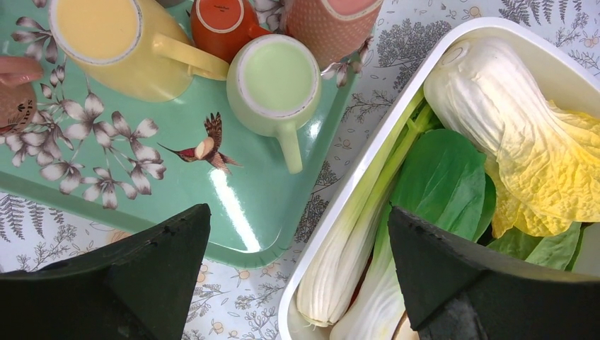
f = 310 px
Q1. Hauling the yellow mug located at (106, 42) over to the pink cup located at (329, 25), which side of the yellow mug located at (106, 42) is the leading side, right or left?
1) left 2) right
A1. 2

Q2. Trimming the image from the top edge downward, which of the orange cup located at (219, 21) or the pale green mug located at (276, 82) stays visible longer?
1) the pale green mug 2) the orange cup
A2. 1

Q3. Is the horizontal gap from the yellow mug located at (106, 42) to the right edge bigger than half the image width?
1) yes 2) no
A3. 1

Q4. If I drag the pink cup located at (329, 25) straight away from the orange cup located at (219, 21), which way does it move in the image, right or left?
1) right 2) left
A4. 1

